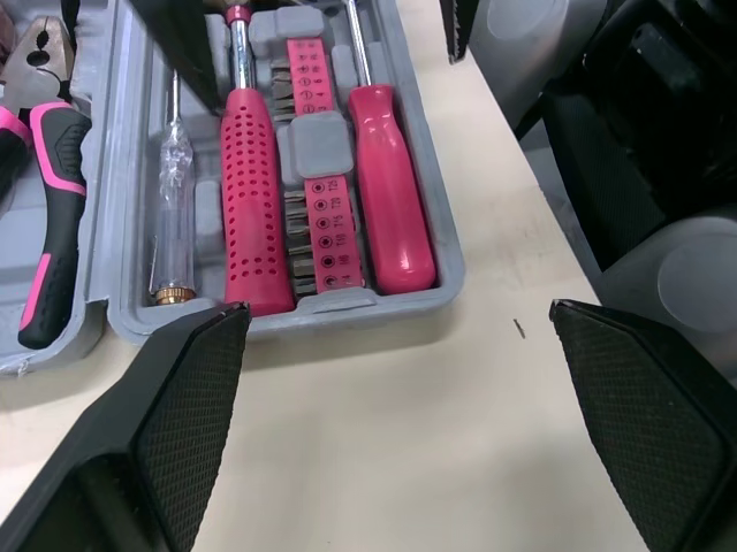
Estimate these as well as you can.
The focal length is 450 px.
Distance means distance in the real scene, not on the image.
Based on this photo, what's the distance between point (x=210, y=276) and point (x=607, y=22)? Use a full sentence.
Point (x=607, y=22) lies at a distance from point (x=210, y=276) of about 37.6 centimeters.

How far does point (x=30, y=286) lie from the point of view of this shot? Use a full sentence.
Point (x=30, y=286) lies at roughly 15.3 centimeters from the camera.

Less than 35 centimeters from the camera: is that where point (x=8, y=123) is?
yep

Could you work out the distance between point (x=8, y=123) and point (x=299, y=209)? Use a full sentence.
Point (x=8, y=123) and point (x=299, y=209) sit about 12.0 centimeters from each other.

